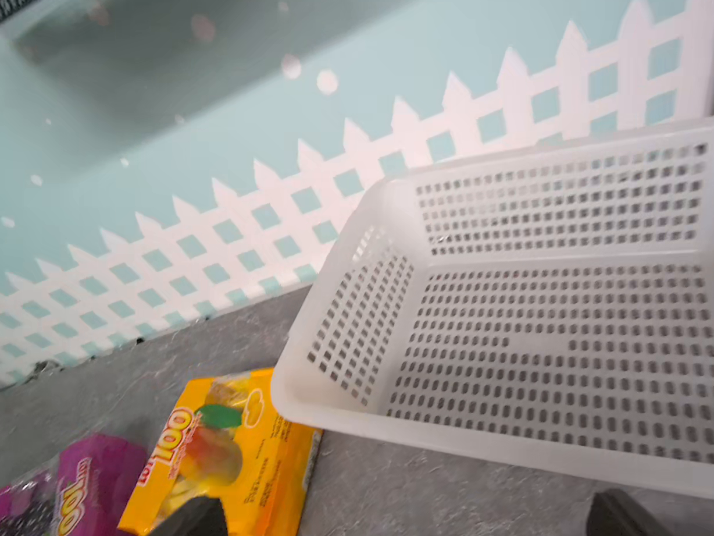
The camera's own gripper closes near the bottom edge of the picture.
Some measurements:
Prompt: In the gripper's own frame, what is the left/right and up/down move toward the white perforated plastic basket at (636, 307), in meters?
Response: 0.201 meters to the right / 0.068 meters down

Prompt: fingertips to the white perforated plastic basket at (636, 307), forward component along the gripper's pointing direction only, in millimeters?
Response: 245 millimeters

